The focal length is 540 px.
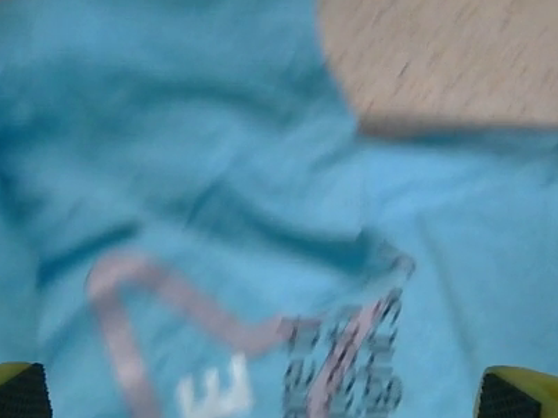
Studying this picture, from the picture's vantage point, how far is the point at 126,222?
0.220 metres

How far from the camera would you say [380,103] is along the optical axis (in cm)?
26.5

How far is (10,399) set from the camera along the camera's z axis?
8.0cm

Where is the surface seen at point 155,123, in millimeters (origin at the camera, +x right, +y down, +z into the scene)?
(-52, -36, 225)

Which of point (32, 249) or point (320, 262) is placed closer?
point (32, 249)

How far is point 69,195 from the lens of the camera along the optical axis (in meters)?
0.212

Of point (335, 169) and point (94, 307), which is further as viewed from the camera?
point (335, 169)

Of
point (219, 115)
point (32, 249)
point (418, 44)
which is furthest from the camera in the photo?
point (418, 44)

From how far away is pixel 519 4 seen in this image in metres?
0.297

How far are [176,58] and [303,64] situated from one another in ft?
0.196

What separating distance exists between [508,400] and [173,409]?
0.172 m

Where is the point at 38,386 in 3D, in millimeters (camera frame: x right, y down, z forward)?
(-41, 30, 89)

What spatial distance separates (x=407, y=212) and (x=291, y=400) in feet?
0.345

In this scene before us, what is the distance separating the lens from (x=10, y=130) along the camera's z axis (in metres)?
0.203

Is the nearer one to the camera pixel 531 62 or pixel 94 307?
pixel 94 307

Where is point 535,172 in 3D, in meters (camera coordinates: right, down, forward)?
(0.139, -0.020, 0.298)

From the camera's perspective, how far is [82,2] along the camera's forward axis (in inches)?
8.46

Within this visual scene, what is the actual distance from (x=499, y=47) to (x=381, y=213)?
11.5 cm

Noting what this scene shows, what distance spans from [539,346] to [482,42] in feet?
0.545

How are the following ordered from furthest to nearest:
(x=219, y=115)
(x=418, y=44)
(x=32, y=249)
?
(x=418, y=44) → (x=219, y=115) → (x=32, y=249)

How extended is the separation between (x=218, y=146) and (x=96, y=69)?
0.060m

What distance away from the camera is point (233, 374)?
23.7 centimetres

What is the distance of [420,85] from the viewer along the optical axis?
0.273 metres
